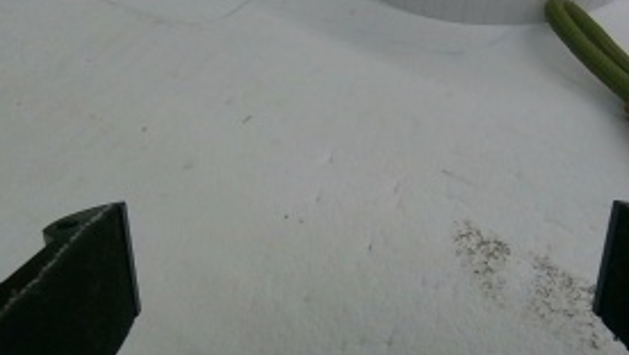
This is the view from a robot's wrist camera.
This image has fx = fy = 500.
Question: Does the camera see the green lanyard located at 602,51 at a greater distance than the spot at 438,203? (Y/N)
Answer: Y

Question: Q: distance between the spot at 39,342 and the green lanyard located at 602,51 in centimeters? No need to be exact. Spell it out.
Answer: twenty-three centimetres

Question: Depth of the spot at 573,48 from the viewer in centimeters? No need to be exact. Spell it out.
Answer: twenty-one centimetres

